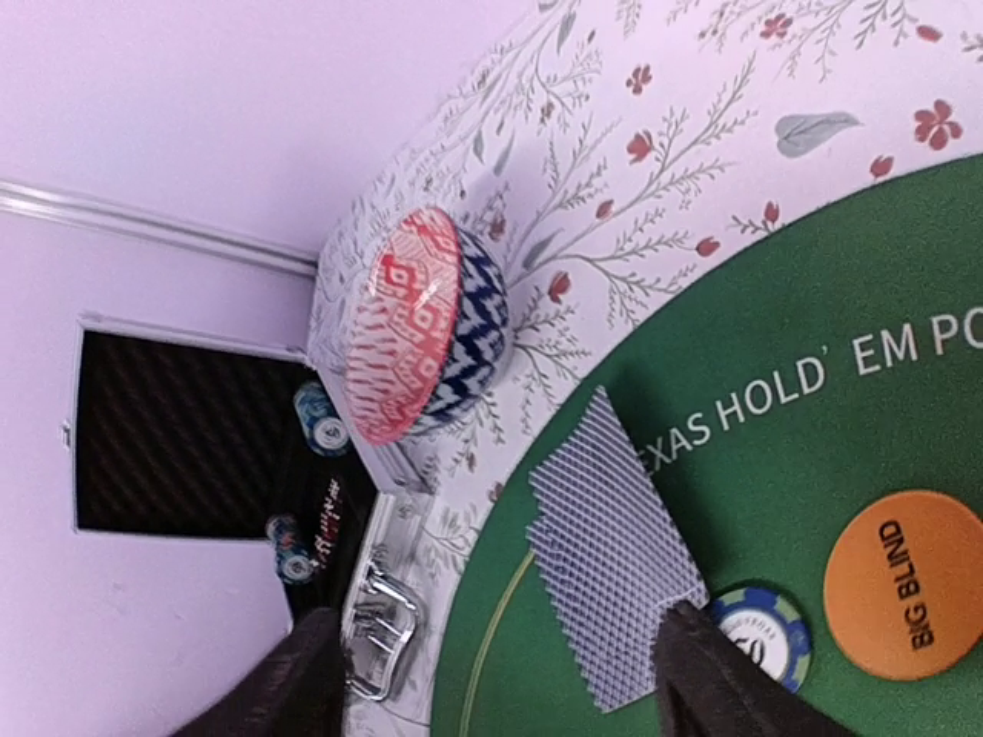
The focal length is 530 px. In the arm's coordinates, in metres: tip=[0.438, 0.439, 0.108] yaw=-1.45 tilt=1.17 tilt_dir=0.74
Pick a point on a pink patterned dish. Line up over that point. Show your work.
Pink patterned dish: at (404, 315)
Spot straight below the gripper: (723, 596)
Error right in the picture ≈ -0.157 m
Error up in the picture ≈ 0.157 m
Picture right, in the arm's axes = (cos(yaw), sin(yaw)) = (cos(-1.45), sin(-1.45)) = (0.121, -0.993)
Picture up, in the arm's axes = (-sin(yaw), cos(yaw)) = (0.993, 0.121)
Move = error right × picture right + error up × picture up = -0.157 × (0.121, -0.993) + 0.157 × (0.993, 0.121) = (0.137, 0.175) m
Target = tip + move = (0.438, 0.439) + (0.137, 0.175) = (0.575, 0.614) m
Length of the move = √(0.137² + 0.175²) = 0.222 m
Already lined up (within 0.02 m)? 0.222 ≥ 0.02, so no
